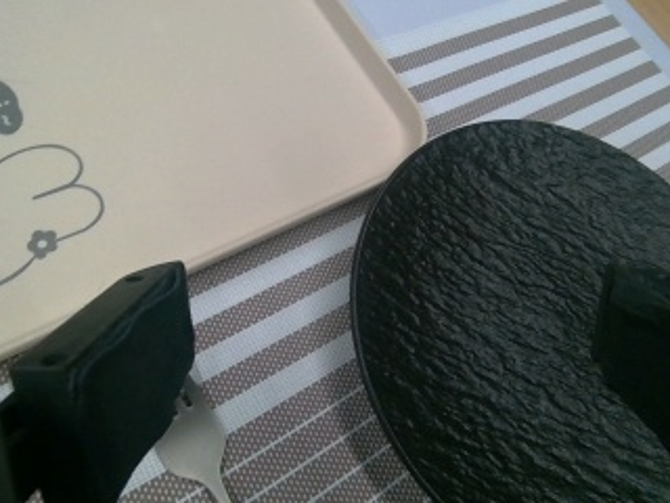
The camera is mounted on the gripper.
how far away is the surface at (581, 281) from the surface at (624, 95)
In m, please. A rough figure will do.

0.16 metres.

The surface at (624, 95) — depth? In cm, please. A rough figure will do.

30 centimetres.

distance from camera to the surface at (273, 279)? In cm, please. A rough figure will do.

21 centimetres.

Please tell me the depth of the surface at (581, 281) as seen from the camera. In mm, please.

225 millimetres.

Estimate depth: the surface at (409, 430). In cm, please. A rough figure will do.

17 centimetres.

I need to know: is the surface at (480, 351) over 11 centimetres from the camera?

Yep.

